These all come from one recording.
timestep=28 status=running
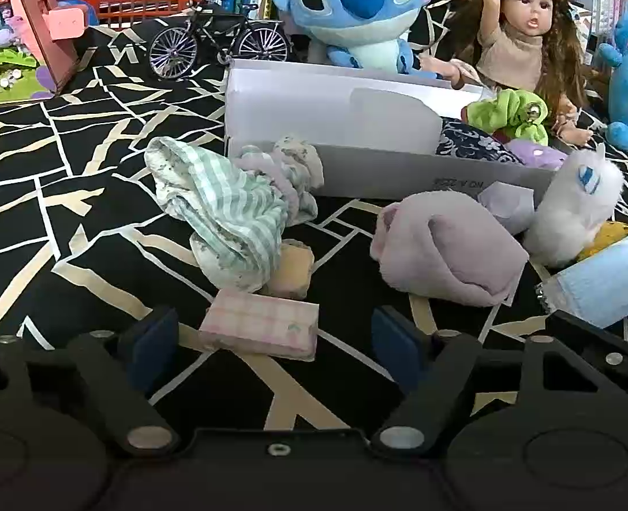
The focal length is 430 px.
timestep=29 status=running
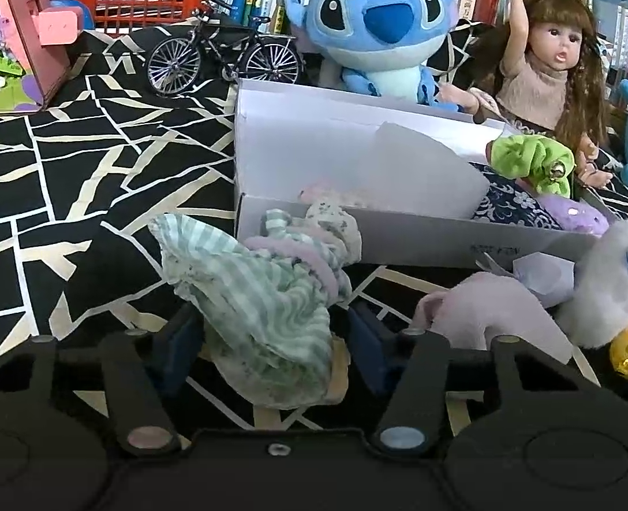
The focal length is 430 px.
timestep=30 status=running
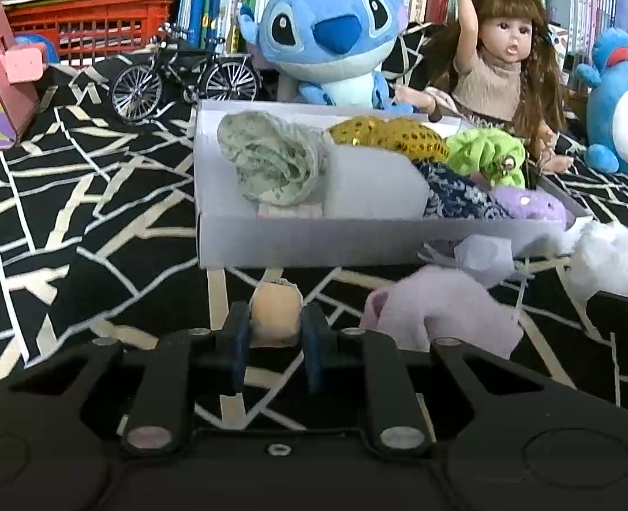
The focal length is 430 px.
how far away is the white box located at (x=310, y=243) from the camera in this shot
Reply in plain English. Relative to the camera, the white box located at (x=310, y=243) sits at a depth of 23.6 cm.
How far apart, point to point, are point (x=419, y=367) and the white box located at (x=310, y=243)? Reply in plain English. A string stretched from point (x=419, y=367) to the white box located at (x=310, y=243) would measure 14.7 cm.
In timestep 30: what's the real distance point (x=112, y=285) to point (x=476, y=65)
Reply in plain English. From point (x=112, y=285) to point (x=476, y=65) it is 47.7 cm.
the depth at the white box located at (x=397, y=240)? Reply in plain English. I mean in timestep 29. Measured from the camera, the white box located at (x=397, y=240) is 22.2 cm away.
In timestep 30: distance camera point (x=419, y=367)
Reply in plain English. Point (x=419, y=367) has a depth from the camera of 9.5 cm.
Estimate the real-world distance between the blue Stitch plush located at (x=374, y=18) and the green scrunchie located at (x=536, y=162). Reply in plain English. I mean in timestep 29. The actual distance between the blue Stitch plush located at (x=374, y=18) and the green scrunchie located at (x=536, y=162) is close to 18.7 cm.
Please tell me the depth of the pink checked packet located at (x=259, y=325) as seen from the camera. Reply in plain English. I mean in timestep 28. The camera sees the pink checked packet located at (x=259, y=325) at a depth of 15.6 cm.
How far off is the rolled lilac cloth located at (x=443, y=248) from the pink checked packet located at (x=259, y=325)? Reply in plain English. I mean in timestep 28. The Euclidean distance from the pink checked packet located at (x=259, y=325) to the rolled lilac cloth located at (x=443, y=248) measures 8.4 cm.
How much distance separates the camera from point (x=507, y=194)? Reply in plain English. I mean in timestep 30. The estimated depth of point (x=507, y=194) from the camera is 29.8 cm.
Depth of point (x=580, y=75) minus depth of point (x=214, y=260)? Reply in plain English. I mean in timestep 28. Relative to the camera, point (x=580, y=75) is deeper than point (x=214, y=260) by 27.3 cm.
